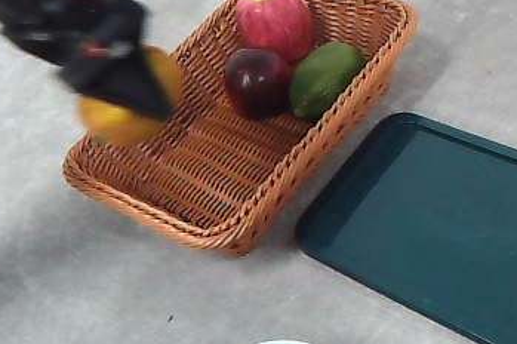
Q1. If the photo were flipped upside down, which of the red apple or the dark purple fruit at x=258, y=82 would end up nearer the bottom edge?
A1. the red apple

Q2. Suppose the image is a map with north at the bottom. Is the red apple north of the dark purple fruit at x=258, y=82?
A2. no

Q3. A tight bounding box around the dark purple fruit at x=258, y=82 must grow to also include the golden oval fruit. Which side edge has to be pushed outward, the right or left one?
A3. left

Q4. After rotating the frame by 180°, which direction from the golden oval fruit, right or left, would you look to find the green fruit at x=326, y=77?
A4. left

